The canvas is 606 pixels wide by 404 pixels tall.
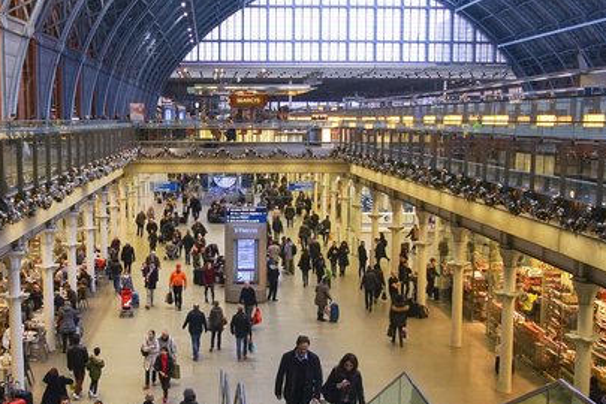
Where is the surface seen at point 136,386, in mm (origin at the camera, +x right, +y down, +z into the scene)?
(-3131, 3477, 15624)

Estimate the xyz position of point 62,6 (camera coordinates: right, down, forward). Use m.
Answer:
(-11.31, -9.11, 39.25)

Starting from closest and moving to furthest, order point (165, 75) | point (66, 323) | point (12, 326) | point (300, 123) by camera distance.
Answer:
point (12, 326) < point (66, 323) < point (300, 123) < point (165, 75)

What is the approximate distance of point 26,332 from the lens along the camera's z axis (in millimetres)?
17227

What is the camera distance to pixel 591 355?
1436 centimetres

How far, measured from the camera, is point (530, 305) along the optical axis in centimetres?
1932

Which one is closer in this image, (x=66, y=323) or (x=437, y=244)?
(x=66, y=323)

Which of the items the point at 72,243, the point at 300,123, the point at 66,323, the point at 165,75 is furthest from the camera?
the point at 165,75

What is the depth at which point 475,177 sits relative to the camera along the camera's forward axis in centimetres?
1517

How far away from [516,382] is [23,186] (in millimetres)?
10030

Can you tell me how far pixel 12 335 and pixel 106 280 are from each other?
12185mm

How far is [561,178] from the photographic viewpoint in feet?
37.9

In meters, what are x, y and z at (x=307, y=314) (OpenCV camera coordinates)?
(0.09, 3.01, 22.45)

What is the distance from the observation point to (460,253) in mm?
18721

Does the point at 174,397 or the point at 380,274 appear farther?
the point at 380,274

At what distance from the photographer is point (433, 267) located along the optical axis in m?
25.6

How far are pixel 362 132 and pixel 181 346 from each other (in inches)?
546

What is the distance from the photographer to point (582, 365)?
1274 cm

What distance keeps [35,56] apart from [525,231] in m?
26.4

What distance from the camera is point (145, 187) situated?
1879 inches

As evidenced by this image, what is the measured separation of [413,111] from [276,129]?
852 inches

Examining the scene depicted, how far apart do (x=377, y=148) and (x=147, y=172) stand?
13.9 m

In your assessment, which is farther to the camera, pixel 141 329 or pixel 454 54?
pixel 454 54
